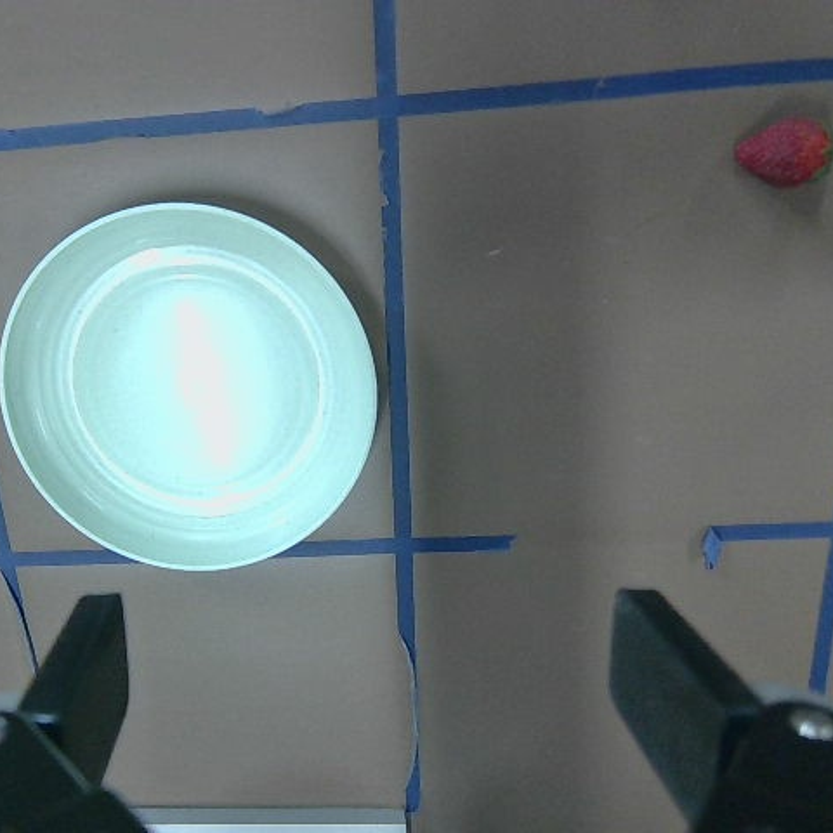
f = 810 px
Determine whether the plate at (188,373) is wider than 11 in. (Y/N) N
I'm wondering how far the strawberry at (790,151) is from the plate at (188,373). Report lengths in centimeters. 30.3 cm
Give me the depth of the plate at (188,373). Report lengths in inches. 17.0 in
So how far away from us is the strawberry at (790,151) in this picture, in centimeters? 35.9 cm
